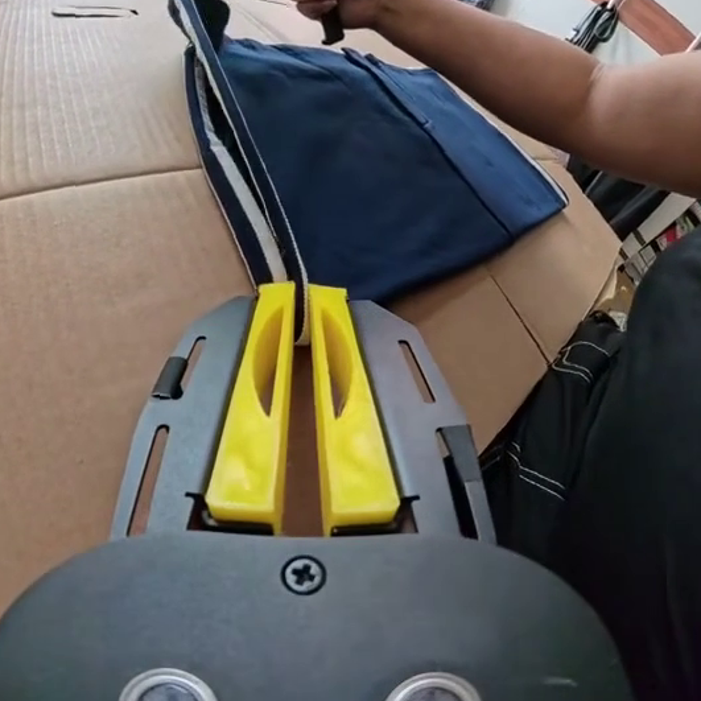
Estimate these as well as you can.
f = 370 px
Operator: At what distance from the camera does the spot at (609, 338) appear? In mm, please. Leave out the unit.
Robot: 578
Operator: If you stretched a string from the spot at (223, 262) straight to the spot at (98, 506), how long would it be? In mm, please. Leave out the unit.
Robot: 241
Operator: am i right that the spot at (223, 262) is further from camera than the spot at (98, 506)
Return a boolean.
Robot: True
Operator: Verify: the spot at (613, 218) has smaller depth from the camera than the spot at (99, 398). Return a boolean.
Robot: False
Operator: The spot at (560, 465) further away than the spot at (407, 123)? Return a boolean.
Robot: False
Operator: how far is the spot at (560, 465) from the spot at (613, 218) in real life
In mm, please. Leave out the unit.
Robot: 3214
